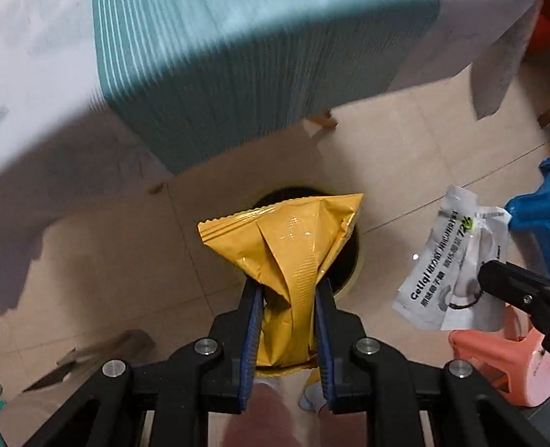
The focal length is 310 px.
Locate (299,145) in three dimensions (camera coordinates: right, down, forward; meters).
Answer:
(0.069, -0.219, 0.838)

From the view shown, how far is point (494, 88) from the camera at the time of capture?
32.5cm

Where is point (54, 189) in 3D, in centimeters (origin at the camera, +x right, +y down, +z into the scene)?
(-15.8, -2.1, 17.5)

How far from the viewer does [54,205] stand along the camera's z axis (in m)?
0.190

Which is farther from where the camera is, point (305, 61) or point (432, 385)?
point (305, 61)

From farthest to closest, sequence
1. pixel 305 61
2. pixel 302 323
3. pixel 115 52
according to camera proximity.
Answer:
pixel 305 61 > pixel 115 52 > pixel 302 323

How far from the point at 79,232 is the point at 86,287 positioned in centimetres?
17.1

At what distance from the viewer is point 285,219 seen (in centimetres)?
10.8

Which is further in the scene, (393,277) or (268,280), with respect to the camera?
(393,277)

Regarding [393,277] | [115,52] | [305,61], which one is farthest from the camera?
[393,277]

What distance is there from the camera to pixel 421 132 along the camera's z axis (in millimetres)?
844

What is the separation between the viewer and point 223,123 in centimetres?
20.3

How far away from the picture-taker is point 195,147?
213 mm

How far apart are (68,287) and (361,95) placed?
981 mm

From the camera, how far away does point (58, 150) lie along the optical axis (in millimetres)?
149

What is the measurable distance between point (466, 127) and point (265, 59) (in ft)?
3.204

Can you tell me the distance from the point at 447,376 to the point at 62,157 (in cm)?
21.5

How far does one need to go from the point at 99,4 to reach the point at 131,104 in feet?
0.328

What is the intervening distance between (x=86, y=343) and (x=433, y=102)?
138.2 centimetres

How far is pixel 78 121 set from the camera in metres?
0.141

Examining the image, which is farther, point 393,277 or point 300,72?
point 393,277

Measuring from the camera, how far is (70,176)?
0.173m

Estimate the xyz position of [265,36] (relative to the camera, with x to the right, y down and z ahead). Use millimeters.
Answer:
(-6, -102, 145)
